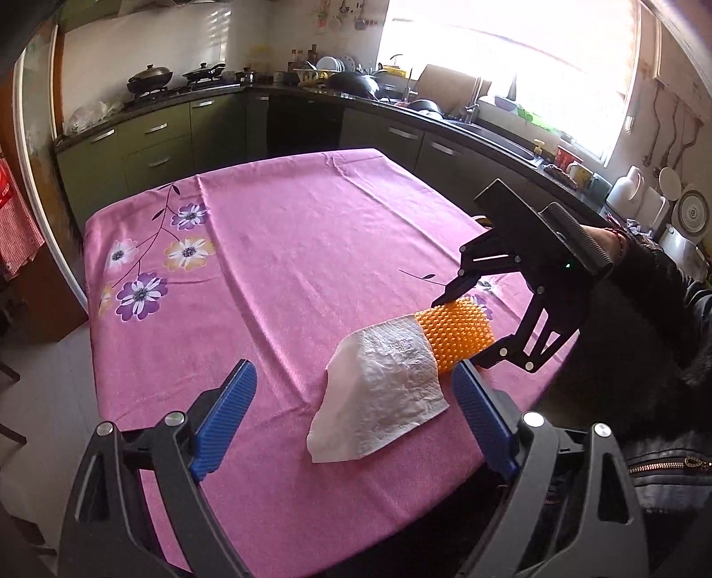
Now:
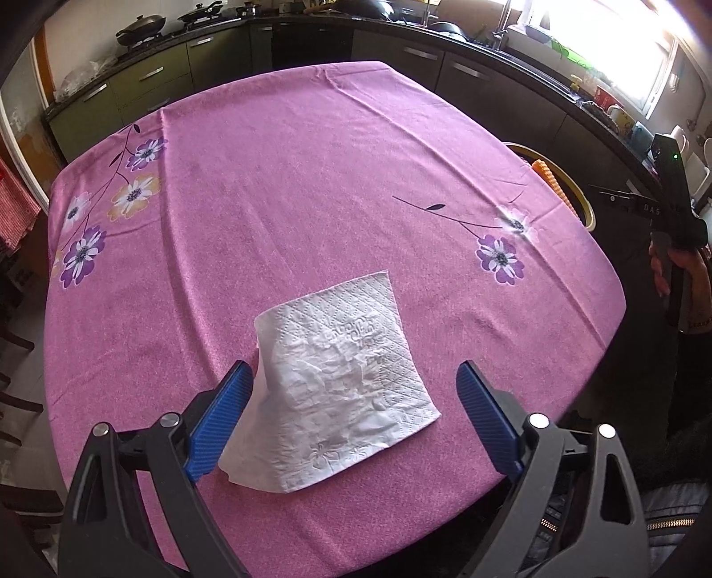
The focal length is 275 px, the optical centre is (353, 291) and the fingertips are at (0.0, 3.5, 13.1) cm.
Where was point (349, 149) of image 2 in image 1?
[364, 233]
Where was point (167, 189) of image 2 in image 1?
[223, 252]
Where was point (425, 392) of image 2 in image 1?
[440, 391]
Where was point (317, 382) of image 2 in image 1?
[382, 374]
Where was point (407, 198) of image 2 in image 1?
[409, 271]
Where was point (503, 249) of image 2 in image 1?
[476, 302]
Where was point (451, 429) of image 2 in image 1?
[457, 414]
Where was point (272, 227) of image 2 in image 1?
[321, 290]
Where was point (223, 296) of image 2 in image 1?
[294, 336]
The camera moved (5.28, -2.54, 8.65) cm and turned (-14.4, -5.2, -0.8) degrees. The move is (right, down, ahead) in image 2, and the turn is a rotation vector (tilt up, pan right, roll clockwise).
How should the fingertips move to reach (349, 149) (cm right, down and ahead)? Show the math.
Same point in image 1: (364, 233)
Lens distortion: small
With the camera's turn undone = (364, 233) rotated by (14.4, 5.2, 0.8) degrees = (393, 154)
Shift in x = 393 − 349 = 44 px
Pixels from centre = 393 − 353 = 40 px
Depth = (focal length × move right − pixels from centre × move ahead) ÷ shift = (275 × 5.28 − 40 × 8.65) ÷ 44 = (1452 − 346) ÷ 44 = 1106 ÷ 44 = 25.1 cm
Right of the camera ≈ -0.4 cm
Down from the camera ≈ -14.5 cm
From the fingertips = (right, down, depth) − fingertips = (-0.4, -14.5, 25.1) − (0.0, 3.5, 13.1) = (-0.4, -18.0, 12.0) cm
Is that point where the fingertips would close? no
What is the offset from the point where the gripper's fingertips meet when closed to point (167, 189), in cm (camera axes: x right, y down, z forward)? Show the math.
Same point in image 1: (223, 252)
Lens distortion: too large to triangulate
Estimated depth ≈ 20.9 cm
Right of the camera ≈ -18.2 cm
Down from the camera ≈ -10.0 cm
From the fingertips = (right, down, depth) − fingertips = (-18.2, -10.0, 20.9) − (0.0, 3.5, 13.1) = (-18.2, -13.5, 7.8) cm
Is that point where the fingertips would close? no
